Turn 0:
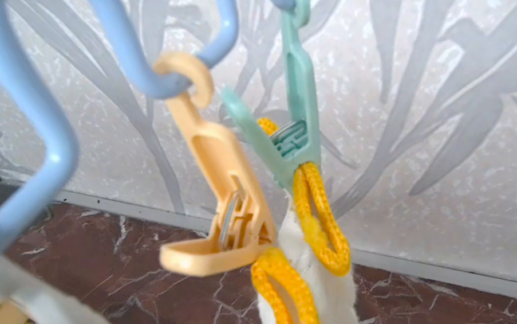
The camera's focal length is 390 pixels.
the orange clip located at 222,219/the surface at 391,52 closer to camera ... The orange clip located at 222,219
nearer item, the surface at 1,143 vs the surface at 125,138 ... The surface at 125,138
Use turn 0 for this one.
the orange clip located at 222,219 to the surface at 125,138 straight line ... 463mm
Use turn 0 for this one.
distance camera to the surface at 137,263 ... 536mm
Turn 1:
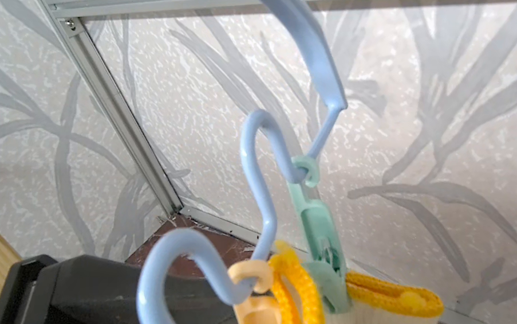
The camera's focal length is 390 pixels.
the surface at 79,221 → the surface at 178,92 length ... 312mm
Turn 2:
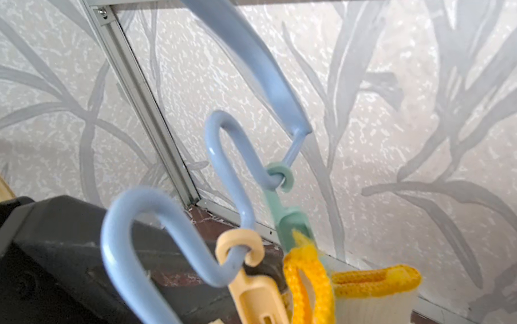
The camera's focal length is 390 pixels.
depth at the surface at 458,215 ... 388mm
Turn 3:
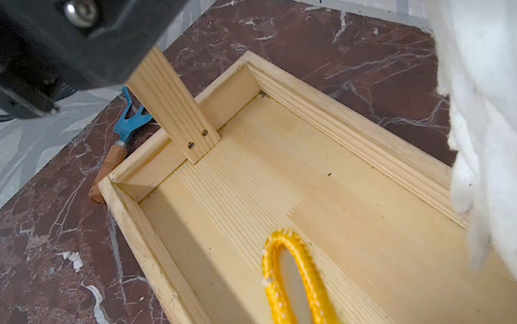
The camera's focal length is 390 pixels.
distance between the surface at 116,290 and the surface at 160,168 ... 137mm
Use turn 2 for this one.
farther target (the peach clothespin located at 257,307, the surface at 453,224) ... The surface at 453,224
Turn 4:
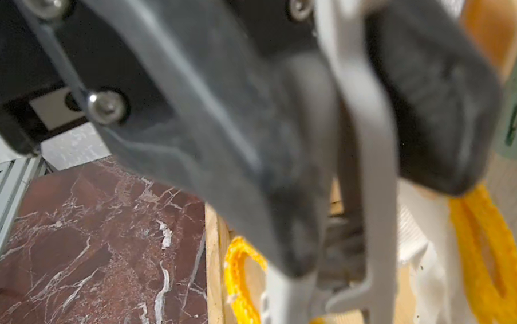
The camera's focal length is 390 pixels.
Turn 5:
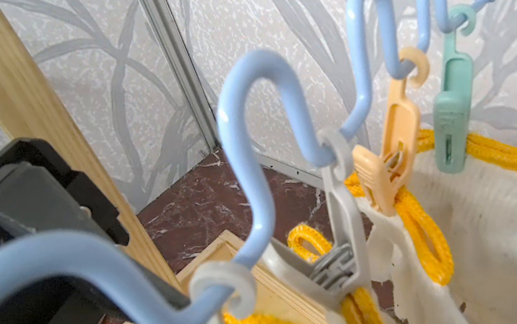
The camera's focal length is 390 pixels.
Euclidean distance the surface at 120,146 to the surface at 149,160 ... 62mm
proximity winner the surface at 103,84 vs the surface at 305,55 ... The surface at 305,55
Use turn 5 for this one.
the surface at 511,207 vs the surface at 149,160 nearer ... The surface at 511,207
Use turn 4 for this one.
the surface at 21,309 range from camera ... 499mm
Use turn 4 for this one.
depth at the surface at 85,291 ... 493mm
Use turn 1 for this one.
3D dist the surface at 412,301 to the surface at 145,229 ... 768mm
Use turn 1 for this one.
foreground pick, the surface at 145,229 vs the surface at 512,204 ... The surface at 512,204
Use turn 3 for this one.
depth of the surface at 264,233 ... 387mm
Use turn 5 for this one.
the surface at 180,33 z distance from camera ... 744mm
